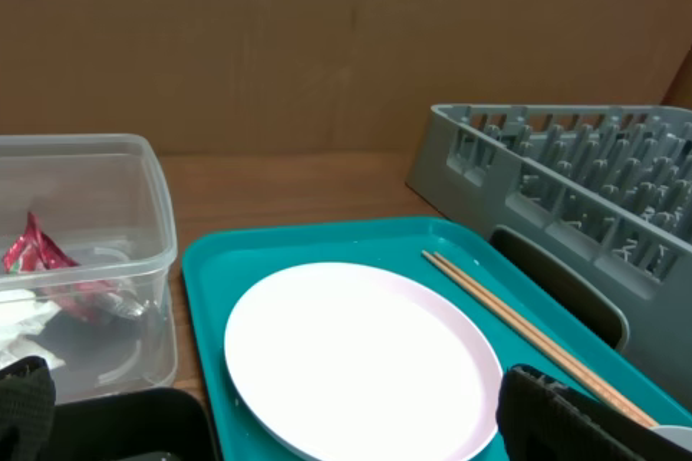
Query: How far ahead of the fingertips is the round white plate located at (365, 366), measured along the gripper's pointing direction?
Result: It's 0.172 m.
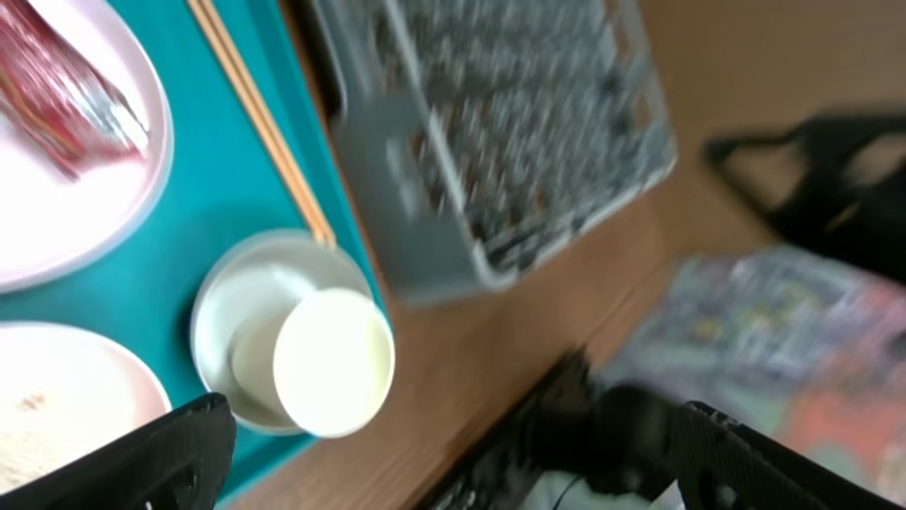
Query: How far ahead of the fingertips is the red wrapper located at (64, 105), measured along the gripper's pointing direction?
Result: It's 0.181 m.
